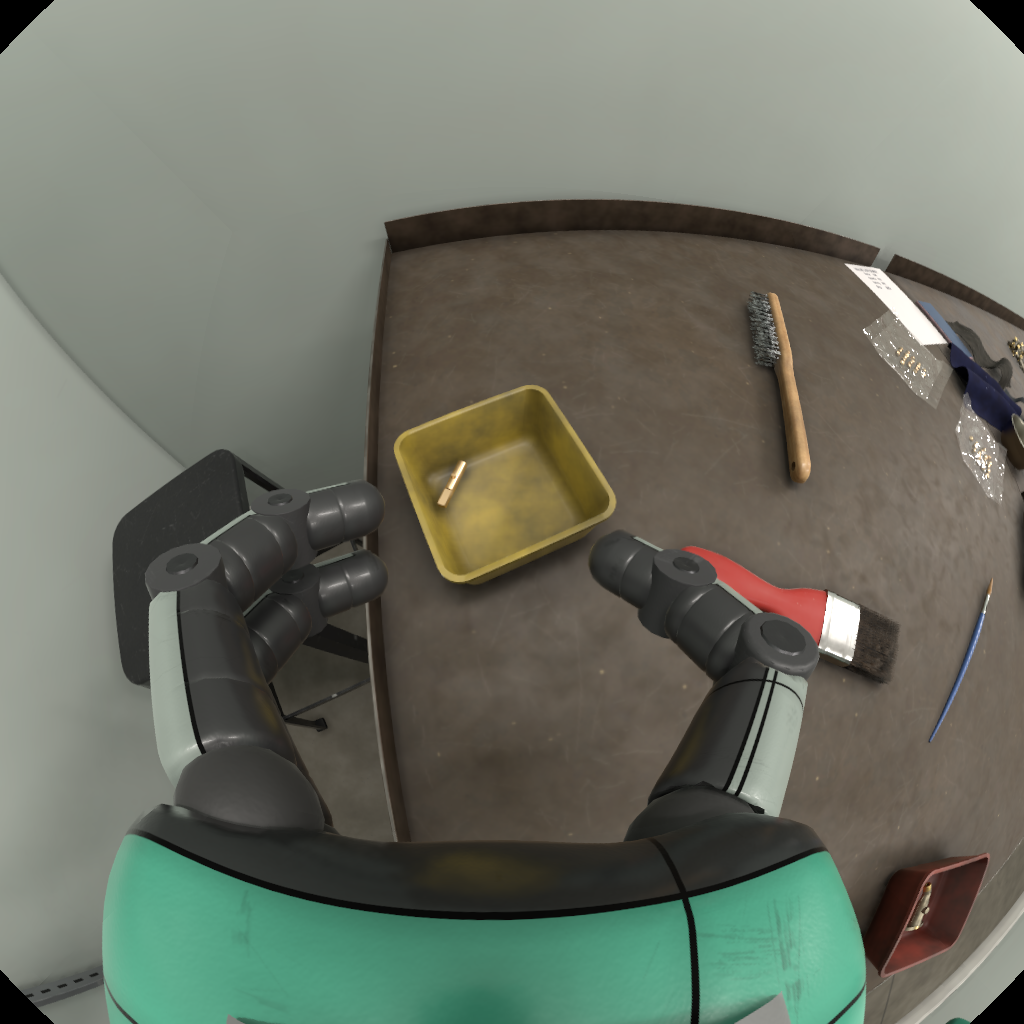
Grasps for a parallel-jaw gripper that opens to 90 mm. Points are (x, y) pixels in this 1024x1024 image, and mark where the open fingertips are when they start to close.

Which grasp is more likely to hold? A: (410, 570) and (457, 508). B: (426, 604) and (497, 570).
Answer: A

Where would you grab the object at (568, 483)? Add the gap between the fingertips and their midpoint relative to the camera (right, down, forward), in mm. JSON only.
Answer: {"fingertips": [[529, 466], [595, 443]], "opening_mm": 53, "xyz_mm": [37, -41, 294]}

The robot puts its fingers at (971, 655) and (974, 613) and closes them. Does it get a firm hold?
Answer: No

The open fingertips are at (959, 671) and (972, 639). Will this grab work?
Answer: No

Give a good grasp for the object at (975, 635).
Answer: [[960, 631], [976, 662]]

